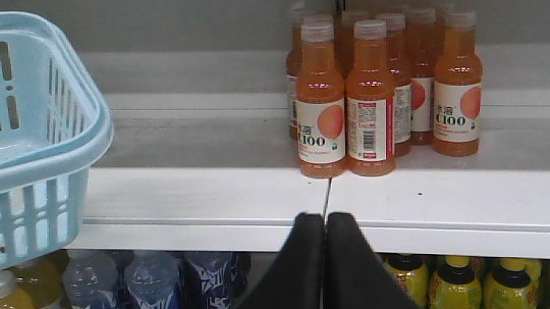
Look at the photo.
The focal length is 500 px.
### For the basket, what's the left/right correction for the gripper? Round it.
left: 10 inches

### How far must the jaws travel forward to reach the level of the basket? Round it.
~14 inches

